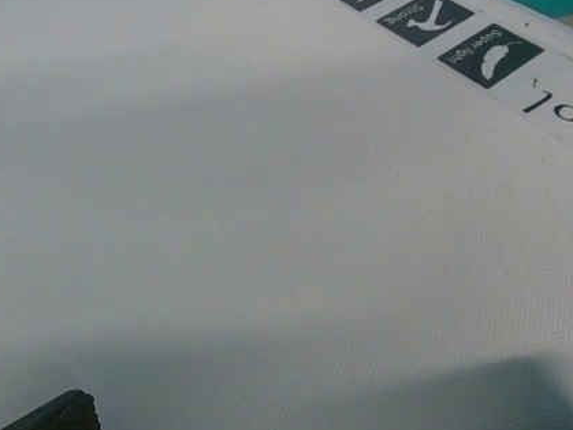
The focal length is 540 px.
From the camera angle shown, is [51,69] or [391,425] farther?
[51,69]

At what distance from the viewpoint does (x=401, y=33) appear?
0.182m

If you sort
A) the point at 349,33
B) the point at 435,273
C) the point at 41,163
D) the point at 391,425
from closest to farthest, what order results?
1. the point at 391,425
2. the point at 435,273
3. the point at 41,163
4. the point at 349,33

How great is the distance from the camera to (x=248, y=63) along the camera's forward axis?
18.2 cm

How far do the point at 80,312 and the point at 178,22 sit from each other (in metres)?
0.120

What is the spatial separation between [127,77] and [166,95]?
1.8 cm

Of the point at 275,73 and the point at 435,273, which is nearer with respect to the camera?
the point at 435,273

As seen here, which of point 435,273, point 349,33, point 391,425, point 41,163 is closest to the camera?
point 391,425

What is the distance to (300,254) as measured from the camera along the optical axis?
12.9 centimetres

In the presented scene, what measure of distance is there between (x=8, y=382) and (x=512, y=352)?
0.350 feet

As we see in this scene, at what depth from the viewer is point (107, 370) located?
0.383 feet

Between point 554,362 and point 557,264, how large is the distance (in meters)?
0.024

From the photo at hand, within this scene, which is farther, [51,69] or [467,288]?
[51,69]

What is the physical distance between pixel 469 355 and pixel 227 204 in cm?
7.2

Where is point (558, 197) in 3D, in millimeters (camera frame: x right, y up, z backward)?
(68, 4, -128)

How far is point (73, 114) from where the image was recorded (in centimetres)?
17.7

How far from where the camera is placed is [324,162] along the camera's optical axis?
14.8cm

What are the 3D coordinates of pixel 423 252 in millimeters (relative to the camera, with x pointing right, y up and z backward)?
(32, -9, -124)

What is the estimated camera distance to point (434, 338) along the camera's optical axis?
10.9 centimetres

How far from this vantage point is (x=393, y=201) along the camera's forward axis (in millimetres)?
135

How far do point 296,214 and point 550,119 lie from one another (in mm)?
78

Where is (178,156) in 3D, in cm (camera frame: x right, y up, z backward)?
(-3.1, 1.7, -15.8)

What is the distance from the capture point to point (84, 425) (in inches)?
3.68
